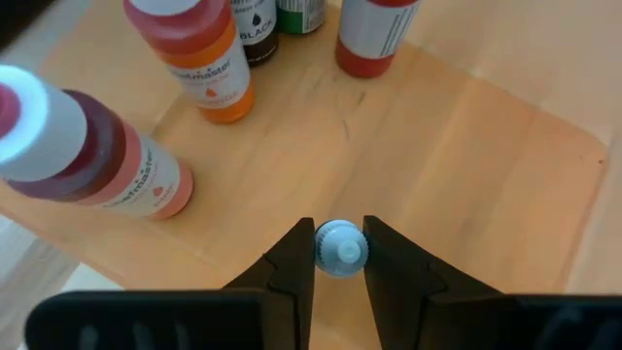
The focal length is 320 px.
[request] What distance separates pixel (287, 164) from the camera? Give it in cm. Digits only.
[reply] 17.0
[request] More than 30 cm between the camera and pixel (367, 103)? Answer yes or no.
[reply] no
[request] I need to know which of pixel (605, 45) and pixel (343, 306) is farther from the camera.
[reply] pixel (605, 45)
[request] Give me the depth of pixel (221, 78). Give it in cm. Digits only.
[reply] 12.8
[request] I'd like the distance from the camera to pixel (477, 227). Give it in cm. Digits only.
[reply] 16.6
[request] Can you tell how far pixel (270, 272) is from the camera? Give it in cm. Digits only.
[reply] 6.7
